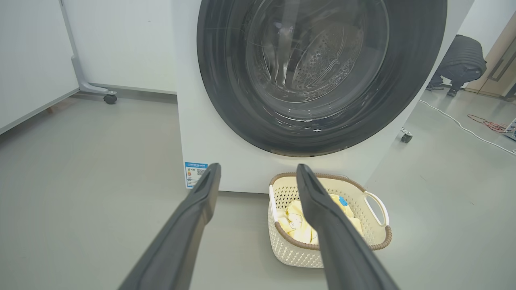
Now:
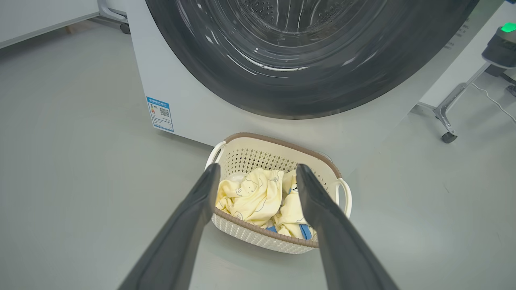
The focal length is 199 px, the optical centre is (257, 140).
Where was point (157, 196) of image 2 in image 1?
[219, 251]
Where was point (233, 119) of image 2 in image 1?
[268, 164]
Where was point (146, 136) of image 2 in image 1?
[181, 199]
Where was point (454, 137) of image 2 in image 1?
[410, 137]
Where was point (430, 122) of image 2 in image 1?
hidden
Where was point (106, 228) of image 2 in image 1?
out of view
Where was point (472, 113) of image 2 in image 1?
[413, 115]
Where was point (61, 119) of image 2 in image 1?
[86, 203]
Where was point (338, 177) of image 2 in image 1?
[363, 191]
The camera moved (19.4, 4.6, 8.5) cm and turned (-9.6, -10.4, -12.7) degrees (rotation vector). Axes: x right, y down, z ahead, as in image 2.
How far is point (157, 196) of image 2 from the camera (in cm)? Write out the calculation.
Match in image 1: (219, 251)
Lens distortion: small
Corrected for the turn = (219, 251) rotated by (9.6, 10.4, 12.7) degrees = (239, 203)
Shift in x = 239 − 157 = 82 px
Pixels from centre = 239 − 257 = -18 px
Depth = (focal length × move right − pixels from centre × move ahead) / shift = (199 × 19.4 − (-18) × 8.5) / 82 = (3860.6 − (-153)) / 82 = 4013.6 / 82 = 48.9 cm
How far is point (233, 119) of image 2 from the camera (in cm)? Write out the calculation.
Match in image 1: (268, 164)
Lens distortion: small
Corrected for the turn = (268, 164) rotated by (9.6, 10.4, 12.7) degrees = (303, 137)
Shift in x = 303 − 233 = 70 px
Pixels from centre = 303 − 257 = 46 px
Depth = (focal length × move right − pixels from centre × move ahead) / shift = (199 × 19.4 − 46 × 8.5) / 70 = (3860.6 − 391) / 70 = 3469.6 / 70 = 49.6 cm
